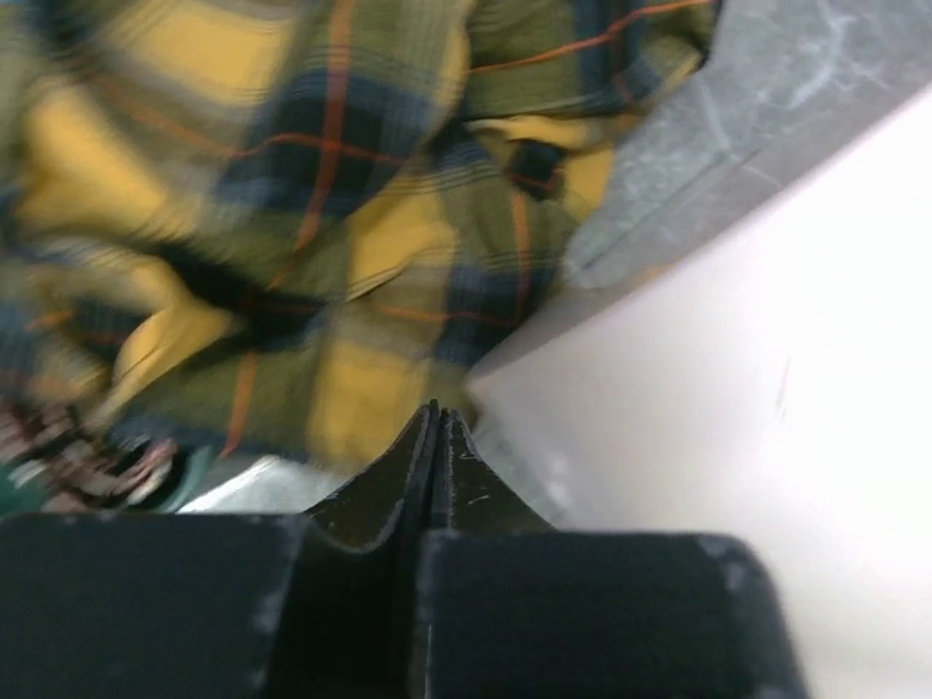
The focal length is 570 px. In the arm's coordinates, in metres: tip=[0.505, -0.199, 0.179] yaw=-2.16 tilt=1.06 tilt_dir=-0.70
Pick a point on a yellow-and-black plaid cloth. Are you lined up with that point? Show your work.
Yellow-and-black plaid cloth: at (283, 211)
Going straight down, the gripper lands at: (394, 433)
Gap right in the picture ≈ -0.049 m
Gap up in the picture ≈ 0.070 m
Picture right, in the arm's axes = (cos(yaw), sin(yaw)) = (cos(-2.16), sin(-2.16)) = (-0.556, -0.831)
Picture up, in the arm's axes = (-sin(yaw), cos(yaw)) = (0.831, -0.556)
Move = gap right × picture right + gap up × picture up = -0.049 × (-0.556, -0.831) + 0.070 × (0.831, -0.556) = (0.085, 0.002) m
New position = tip + move = (0.505, -0.199) + (0.085, 0.002) = (0.590, -0.197) m
Distance to move = √(0.085² + 0.002²) = 0.085 m
Lined up (within 0.02 m)? 0.085 ≥ 0.02, so no
